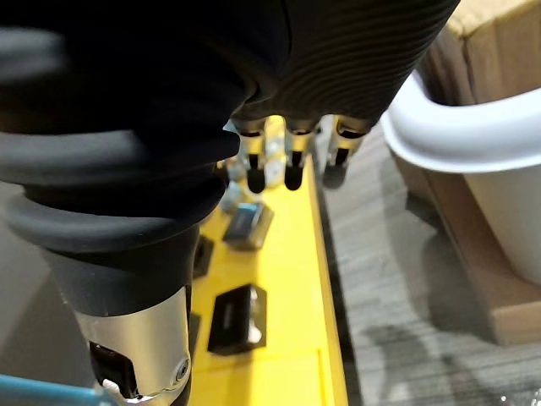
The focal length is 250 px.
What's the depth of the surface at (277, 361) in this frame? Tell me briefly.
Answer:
Roughly 42.7 cm from the viewpoint.
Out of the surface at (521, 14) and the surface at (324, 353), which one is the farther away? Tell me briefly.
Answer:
The farther one is the surface at (324, 353).
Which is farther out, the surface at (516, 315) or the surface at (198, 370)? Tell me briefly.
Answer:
The surface at (198, 370) is further.
